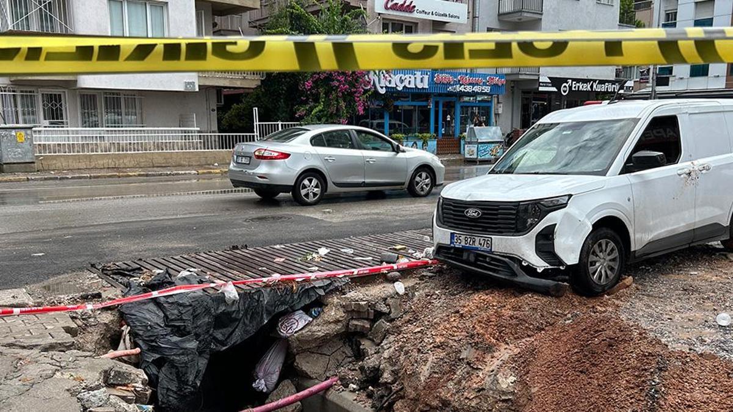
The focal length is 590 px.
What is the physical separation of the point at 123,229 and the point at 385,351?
5.40 metres

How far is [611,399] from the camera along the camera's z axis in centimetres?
426

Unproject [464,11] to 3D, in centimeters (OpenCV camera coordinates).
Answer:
(487, -965, 2955)

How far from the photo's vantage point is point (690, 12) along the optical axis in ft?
147

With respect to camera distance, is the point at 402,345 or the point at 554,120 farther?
the point at 554,120

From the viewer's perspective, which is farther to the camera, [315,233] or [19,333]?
[315,233]

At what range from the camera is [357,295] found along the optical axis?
6.16 m

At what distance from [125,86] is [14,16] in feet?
13.8

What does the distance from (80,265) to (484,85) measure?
83.9ft

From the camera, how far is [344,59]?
9.57 ft

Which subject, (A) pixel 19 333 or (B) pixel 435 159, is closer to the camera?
(A) pixel 19 333

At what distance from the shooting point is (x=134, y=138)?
66.5 ft

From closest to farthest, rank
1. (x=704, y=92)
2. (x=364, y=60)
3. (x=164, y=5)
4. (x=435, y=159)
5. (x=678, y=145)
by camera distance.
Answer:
(x=364, y=60)
(x=678, y=145)
(x=704, y=92)
(x=435, y=159)
(x=164, y=5)

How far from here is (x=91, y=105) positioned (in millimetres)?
22656

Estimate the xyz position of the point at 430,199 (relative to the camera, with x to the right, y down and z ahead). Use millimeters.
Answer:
(1414, -149, 13172)

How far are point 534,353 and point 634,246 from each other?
1773mm

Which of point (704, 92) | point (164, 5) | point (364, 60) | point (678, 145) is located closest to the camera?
point (364, 60)

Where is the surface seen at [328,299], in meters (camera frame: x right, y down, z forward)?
(-0.40, 0.98, 6.21)

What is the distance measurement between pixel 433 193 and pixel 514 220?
8934mm

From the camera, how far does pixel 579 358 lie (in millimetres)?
4684

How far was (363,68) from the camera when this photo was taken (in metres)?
2.88

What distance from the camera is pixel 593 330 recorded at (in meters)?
4.92

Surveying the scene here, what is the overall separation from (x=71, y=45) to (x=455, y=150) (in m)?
26.3
